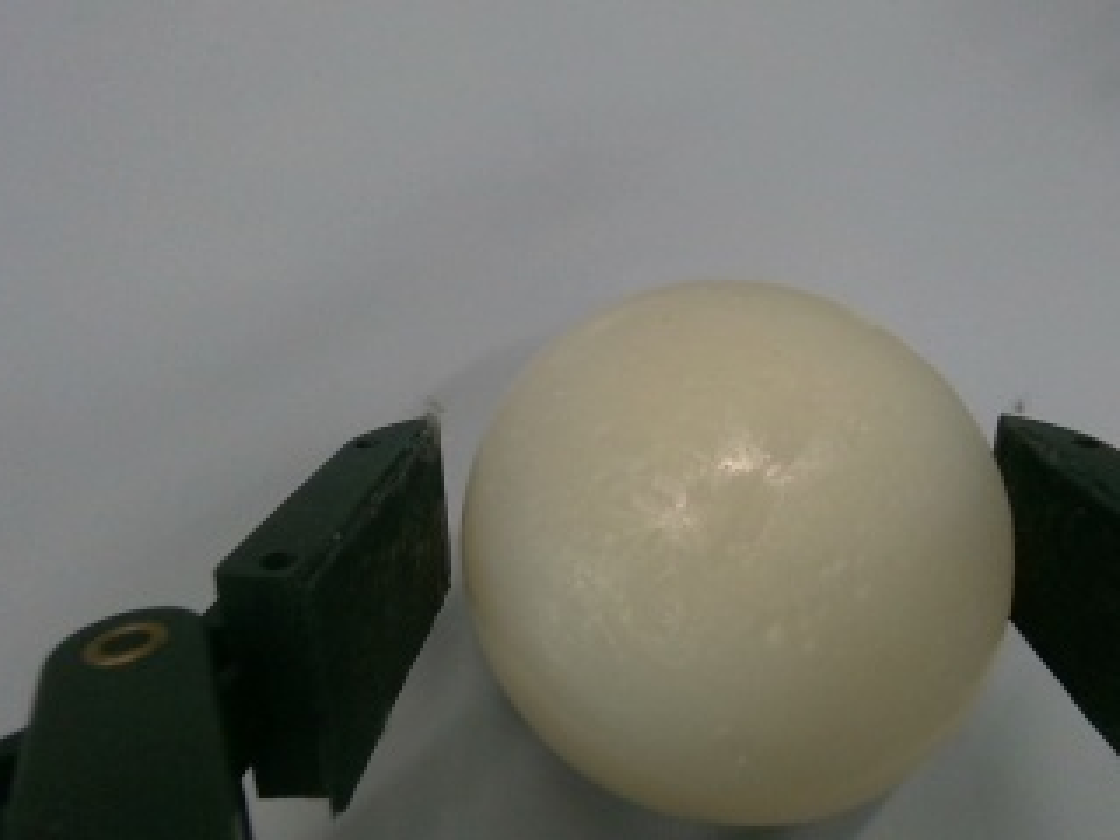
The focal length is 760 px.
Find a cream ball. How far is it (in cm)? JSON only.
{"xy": [736, 530], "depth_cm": 8.3}
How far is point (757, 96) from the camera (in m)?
0.169
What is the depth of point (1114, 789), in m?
0.106
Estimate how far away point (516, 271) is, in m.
0.141
